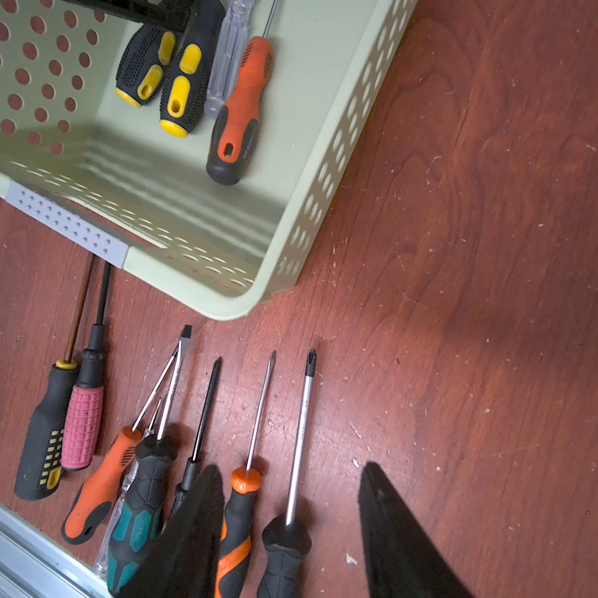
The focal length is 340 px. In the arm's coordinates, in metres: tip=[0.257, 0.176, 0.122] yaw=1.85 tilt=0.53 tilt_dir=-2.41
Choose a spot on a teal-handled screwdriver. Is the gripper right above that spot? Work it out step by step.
Teal-handled screwdriver: at (156, 453)
Spot straight below the gripper: (346, 386)
Gap right in the image ≈ -0.124 m
Gap up in the image ≈ -0.047 m
Image right, in the arm's axes = (cos(yaw), sin(yaw)) = (cos(1.85), sin(1.85)) = (-0.276, 0.961)
Image up, in the arm's axes = (-sin(yaw), cos(yaw)) = (-0.961, -0.276)
Move = gap right × image right + gap up × image up = -0.124 × (-0.276, 0.961) + (-0.047) × (-0.961, -0.276) = (0.079, -0.106) m
Goal = tip + move = (0.257, 0.176) + (0.079, -0.106) = (0.336, 0.070) m
Distance to move = √(0.079² + (-0.106)²) = 0.132 m
Lined up (within 0.02 m)? 0.132 ≥ 0.02, so no
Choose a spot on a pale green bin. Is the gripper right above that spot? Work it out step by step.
Pale green bin: at (142, 167)
Spot straight below the gripper: (346, 386)
Gap right in the image ≈ -0.146 m
Gap up in the image ≈ 0.137 m
Image right, in the arm's axes = (cos(yaw), sin(yaw)) = (cos(1.85), sin(1.85)) = (-0.276, 0.961)
Image up, in the arm's axes = (-sin(yaw), cos(yaw)) = (-0.961, -0.276)
Move = gap right × image right + gap up × image up = -0.146 × (-0.276, 0.961) + 0.137 × (-0.961, -0.276) = (-0.091, -0.178) m
Goal = tip + move = (0.257, 0.176) + (-0.091, -0.178) = (0.166, -0.002) m
Distance to move = √((-0.091)² + (-0.178)²) = 0.200 m
Lined up (within 0.02 m)? 0.200 ≥ 0.02, so no
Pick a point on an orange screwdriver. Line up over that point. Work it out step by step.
Orange screwdriver: at (238, 117)
Spot straight below the gripper: (346, 386)
Gap right in the image ≈ -0.064 m
Gap up in the image ≈ 0.153 m
Image right, in the arm's axes = (cos(yaw), sin(yaw)) = (cos(1.85), sin(1.85)) = (-0.276, 0.961)
Image up, in the arm's axes = (-sin(yaw), cos(yaw)) = (-0.961, -0.276)
Move = gap right × image right + gap up × image up = -0.064 × (-0.276, 0.961) + 0.153 × (-0.961, -0.276) = (-0.129, -0.104) m
Goal = tip + move = (0.257, 0.176) + (-0.129, -0.104) = (0.128, 0.072) m
Distance to move = √((-0.129)² + (-0.104)²) = 0.166 m
Lined up before the move (within 0.02 m)? 0.166 ≥ 0.02, so no
